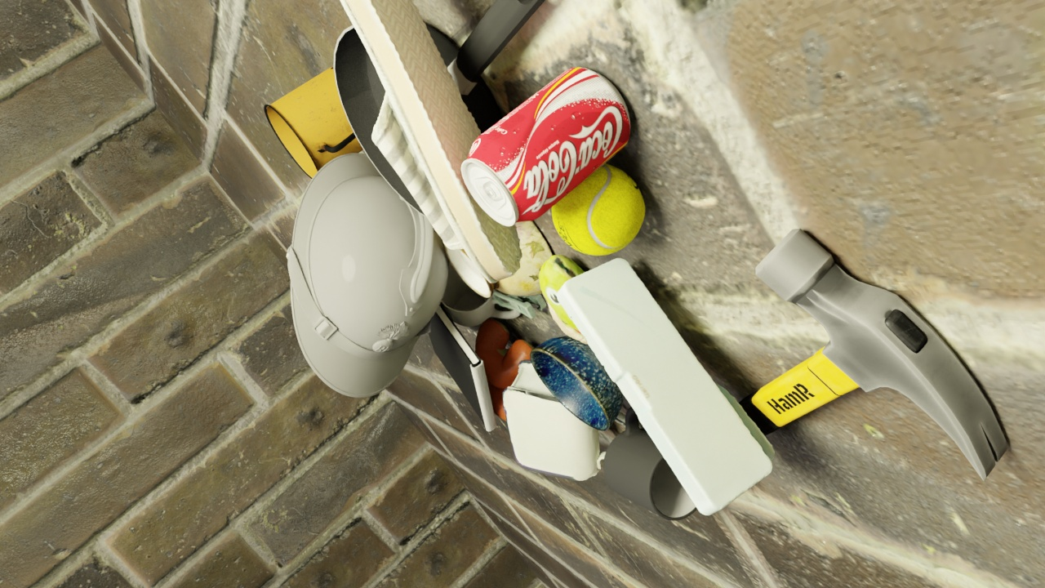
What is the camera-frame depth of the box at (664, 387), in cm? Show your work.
Edges: (583, 273), (740, 495)
Physical span across the line of sight ≈ 21.2 cm
Apparent span = √((740 − 583)² + (495 − 273)²) = 272 px
Focal length ≈ 750 px
Distance from the camera = focal length × physical span ÷ apparent span = 750 × 21.2 ÷ 272 = 58.5 cm
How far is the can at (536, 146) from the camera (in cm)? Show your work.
Edges: (475, 201), (619, 91)
Physical span across the line of sight ≈ 11.8 cm
Apparent span = √((619 − 475)² + (201 − 91)²) = 181 px
Distance from the camera = focal length × physical span ÷ apparent span = 750 × 11.8 ÷ 181 = 48.9 cm
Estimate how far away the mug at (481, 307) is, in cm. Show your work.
Edges: (448, 266), (517, 317)
Physical span across the line of sight ≈ 10.8 cm
Apparent span = √((517 − 448)² + (317 − 266)²) = 86 px
Distance from the camera = focal length × physical span ÷ apparent span = 750 × 10.8 ÷ 86 = 94.2 cm
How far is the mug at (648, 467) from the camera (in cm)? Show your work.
Edges: (626, 413), (691, 513)
Physical span across the line of sight ≈ 12.8 cm
Apparent span = √((691 − 626)² + (513 − 413)²) = 119 px
Distance from the camera = focal length × physical span ÷ apparent span = 750 × 12.8 ÷ 119 = 80.7 cm
